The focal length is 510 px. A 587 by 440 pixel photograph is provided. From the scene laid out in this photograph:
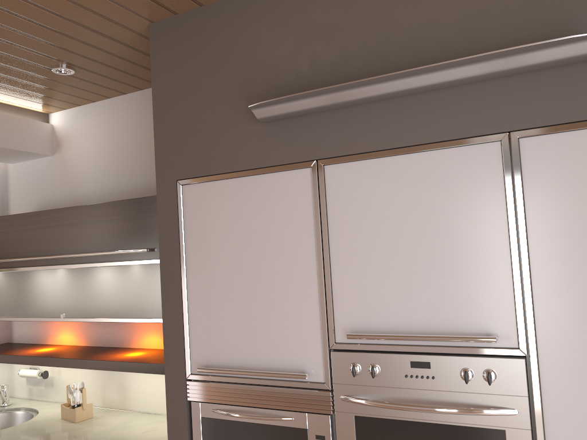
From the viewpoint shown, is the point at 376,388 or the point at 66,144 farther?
the point at 66,144

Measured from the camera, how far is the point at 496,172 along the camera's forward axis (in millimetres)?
1463

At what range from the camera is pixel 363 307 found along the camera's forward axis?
1633 mm

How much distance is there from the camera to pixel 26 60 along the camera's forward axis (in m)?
2.35

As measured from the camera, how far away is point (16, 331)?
3.30 meters

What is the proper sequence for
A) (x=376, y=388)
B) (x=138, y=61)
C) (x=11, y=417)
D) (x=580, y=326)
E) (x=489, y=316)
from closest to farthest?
(x=580, y=326) < (x=489, y=316) < (x=376, y=388) < (x=138, y=61) < (x=11, y=417)

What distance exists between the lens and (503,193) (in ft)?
4.77

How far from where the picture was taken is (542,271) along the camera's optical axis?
4.61ft

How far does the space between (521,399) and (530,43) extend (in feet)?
3.13

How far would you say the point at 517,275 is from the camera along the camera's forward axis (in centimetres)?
142

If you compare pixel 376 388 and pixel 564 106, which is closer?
pixel 564 106

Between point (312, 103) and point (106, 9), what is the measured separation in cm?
91

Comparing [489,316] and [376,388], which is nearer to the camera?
[489,316]

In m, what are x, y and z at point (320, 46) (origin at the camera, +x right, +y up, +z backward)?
(0.09, 0.59, -1.71)

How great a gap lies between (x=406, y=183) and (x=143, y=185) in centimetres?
174

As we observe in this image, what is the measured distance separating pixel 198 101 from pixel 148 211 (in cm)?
71

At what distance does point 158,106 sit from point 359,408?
136 cm

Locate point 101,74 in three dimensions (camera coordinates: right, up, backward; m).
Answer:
(-0.98, 0.74, -2.58)

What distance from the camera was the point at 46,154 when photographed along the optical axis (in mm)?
3142

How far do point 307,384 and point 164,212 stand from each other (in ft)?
2.80

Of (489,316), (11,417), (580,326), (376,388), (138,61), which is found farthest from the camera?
(11,417)

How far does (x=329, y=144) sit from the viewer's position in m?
1.69

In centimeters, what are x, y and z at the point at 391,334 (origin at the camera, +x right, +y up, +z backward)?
(30, -35, -156)
